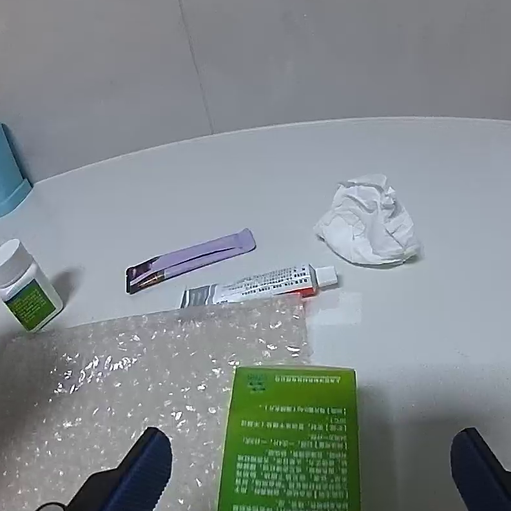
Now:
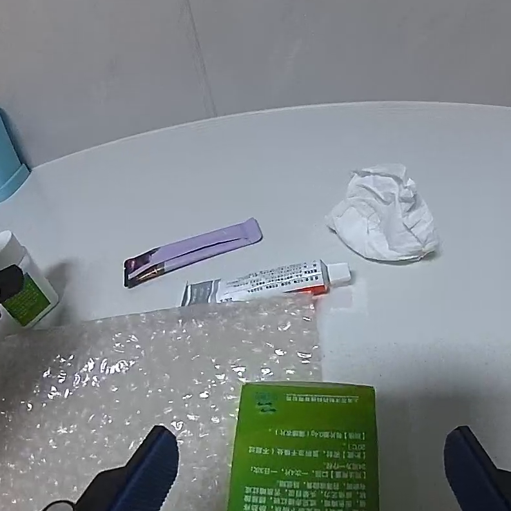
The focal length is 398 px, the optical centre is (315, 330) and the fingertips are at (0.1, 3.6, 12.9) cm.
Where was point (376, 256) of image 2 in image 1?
[361, 260]
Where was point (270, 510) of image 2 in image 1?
[259, 476]
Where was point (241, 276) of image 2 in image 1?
[236, 281]
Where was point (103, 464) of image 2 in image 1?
[104, 457]
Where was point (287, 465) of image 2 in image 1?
[275, 436]
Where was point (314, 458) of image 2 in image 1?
[299, 430]
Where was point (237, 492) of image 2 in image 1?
[230, 461]
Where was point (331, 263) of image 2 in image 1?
[319, 267]
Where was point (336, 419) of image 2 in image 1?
[320, 396]
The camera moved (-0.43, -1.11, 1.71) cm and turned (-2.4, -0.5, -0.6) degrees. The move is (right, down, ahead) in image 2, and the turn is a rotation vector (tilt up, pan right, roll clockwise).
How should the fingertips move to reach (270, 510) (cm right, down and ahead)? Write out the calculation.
In image 1: (259, 476)
Lens distortion: too large to triangulate
Depth: about 11.0 cm
Right of the camera: about -1.3 cm
Down from the camera: about 5.4 cm
Offset = (right, down, depth) - fingertips = (-1.3, 5.4, 11.0) - (0.1, 3.6, 12.9) = (-1.4, 1.8, -1.9) cm
Would the fingertips close on that exact spot? maybe
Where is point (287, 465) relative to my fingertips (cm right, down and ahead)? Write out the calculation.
In image 1: (275, 436)
Lens distortion: small
Corrected for the turn = (275, 436) rotated by (2.4, 0.5, 0.6) degrees = (278, 418)
Disparity in y = 418 - 465 = -47 px
Pixels from centre = 418 - 330 = 88 px
Depth = (focal length * move down - pixels from centre * move ahead) / disparity = (398 * (-1.11) - 88 * 1.71) / (-47) = (-441.78 - 150.48) / (-47) = -592.26 / (-47) = 12.6 cm
Right of the camera: about -0.9 cm
Down from the camera: about 4.5 cm
Offset = (right, down, depth) - fingertips = (-0.9, 4.5, 12.6) - (0.1, 3.6, 12.9) = (-1.0, 0.9, -0.3) cm
Would the fingertips close on that exact spot? yes
